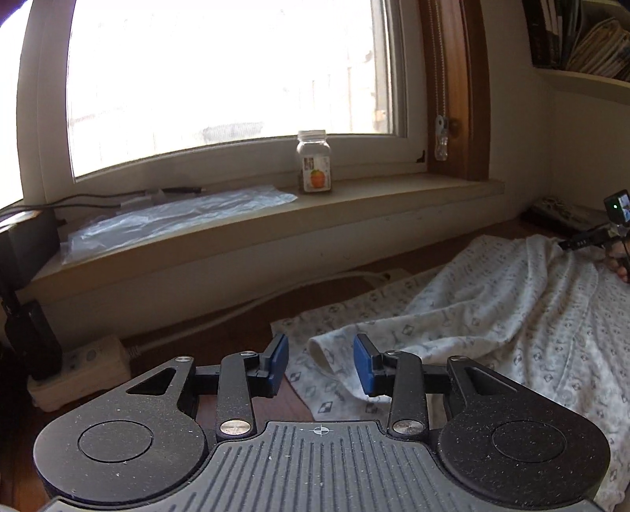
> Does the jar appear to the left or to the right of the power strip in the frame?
right
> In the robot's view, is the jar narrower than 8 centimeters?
yes
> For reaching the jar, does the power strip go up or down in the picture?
up
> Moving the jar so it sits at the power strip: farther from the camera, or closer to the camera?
closer
